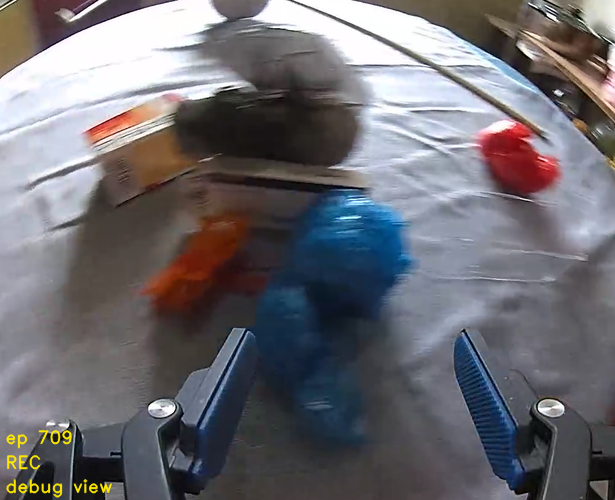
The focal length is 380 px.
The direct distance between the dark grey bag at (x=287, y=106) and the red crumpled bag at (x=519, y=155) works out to 210 mm.
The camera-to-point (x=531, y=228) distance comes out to 283 mm.
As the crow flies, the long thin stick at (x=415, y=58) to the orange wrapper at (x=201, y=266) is 443 mm.
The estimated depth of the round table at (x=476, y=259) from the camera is 259 mm.
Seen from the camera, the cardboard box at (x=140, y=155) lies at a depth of 251 mm.
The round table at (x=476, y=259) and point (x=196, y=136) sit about 213 mm from each other.
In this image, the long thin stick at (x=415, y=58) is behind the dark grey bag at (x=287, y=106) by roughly 257 mm.
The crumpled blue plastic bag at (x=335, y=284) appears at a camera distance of 179 mm.
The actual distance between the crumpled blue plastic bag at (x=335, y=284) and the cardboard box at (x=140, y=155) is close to 176 mm.
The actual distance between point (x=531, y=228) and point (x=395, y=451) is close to 222 mm.
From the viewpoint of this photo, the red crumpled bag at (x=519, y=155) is 286 mm away.
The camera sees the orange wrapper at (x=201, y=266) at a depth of 211 mm.
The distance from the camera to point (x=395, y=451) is 175 mm.
